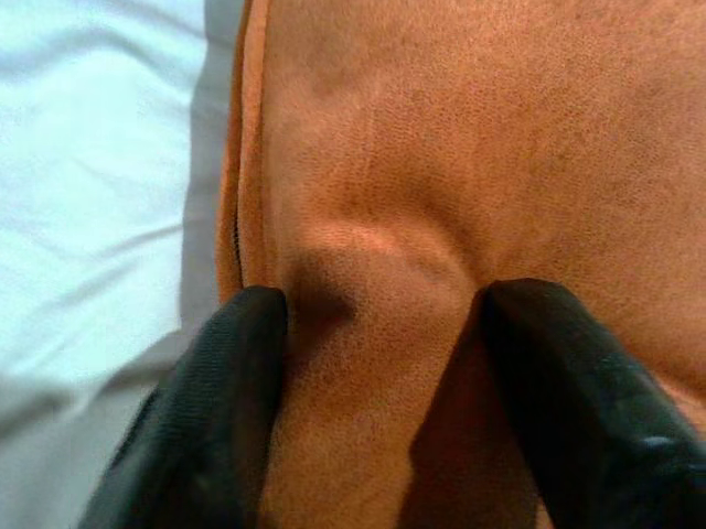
The actual distance between the spot at (440, 200) and the fabric at pixel (441, 143) is close to 1.1 centimeters.
Looking through the camera, the fabric at pixel (441, 143) is about 9.1 centimeters away.
The camera is separated from the spot at (640, 132) by 9.3 centimeters.
The distance between the lens and the spot at (277, 295) is 9.2 centimeters.
The z-distance from the camera to the spot at (672, 60) is 9.1 centimeters.
